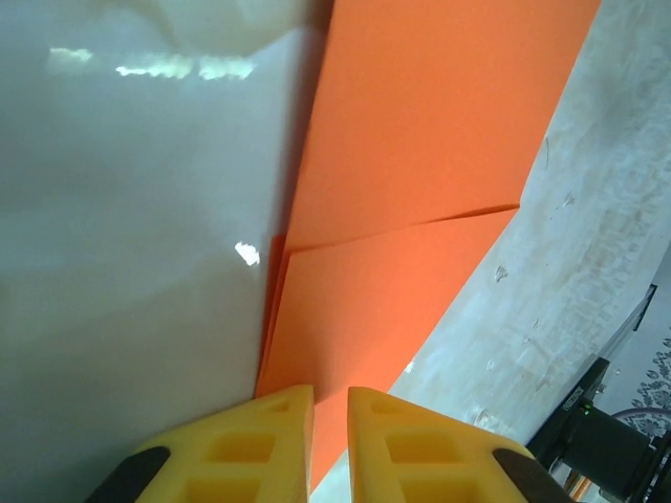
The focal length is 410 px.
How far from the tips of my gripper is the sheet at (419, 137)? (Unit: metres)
0.062 m
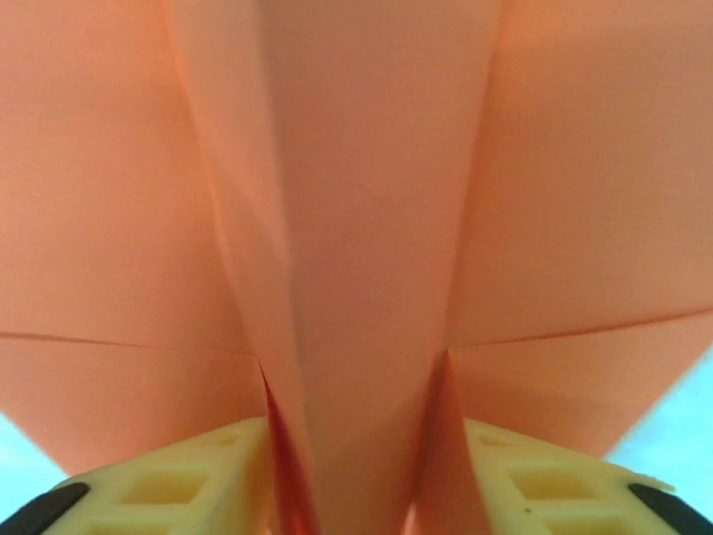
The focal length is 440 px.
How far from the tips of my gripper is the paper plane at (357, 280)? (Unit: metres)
0.041 m
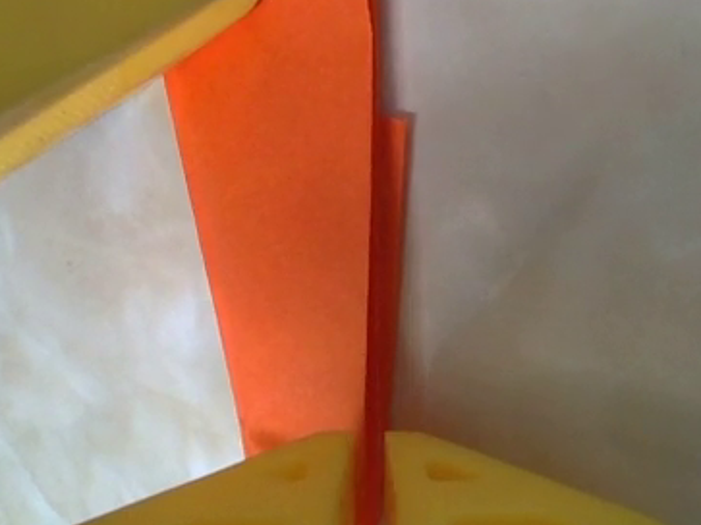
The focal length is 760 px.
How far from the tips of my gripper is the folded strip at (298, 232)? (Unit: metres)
0.031 m
